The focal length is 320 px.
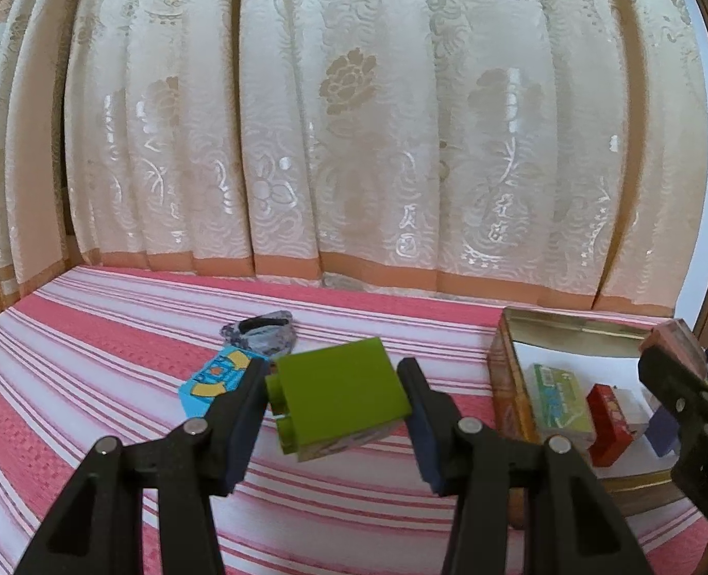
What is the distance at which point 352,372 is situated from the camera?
0.10m

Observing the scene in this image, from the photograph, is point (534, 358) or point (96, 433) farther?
point (534, 358)

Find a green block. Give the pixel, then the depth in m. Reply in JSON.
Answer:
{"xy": [341, 387], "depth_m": 0.097}

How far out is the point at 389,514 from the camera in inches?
5.75

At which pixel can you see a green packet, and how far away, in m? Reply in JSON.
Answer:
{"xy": [560, 398], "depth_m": 0.186}

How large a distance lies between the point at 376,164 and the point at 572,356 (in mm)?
309

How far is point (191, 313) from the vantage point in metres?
0.33

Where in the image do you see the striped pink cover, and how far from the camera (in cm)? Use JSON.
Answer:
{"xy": [84, 346], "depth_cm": 24.1}

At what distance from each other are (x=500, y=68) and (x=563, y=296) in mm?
322

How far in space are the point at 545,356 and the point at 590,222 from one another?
0.22m

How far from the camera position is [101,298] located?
1.105 ft

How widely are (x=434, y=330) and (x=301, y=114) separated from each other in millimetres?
295

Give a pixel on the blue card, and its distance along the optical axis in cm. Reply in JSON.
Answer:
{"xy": [215, 379], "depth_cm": 19.6}

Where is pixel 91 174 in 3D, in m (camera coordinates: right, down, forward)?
(-0.419, -0.184, 0.353)

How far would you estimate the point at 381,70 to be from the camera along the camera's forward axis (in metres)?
0.28

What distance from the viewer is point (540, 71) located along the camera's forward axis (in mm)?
260

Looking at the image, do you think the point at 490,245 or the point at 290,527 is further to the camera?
the point at 490,245

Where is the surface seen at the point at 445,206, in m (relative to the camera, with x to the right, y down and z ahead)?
(0.115, -0.100, 0.372)

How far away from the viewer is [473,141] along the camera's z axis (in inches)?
12.88

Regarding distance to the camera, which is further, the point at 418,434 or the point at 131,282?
the point at 131,282

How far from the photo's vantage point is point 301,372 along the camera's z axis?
0.10 m
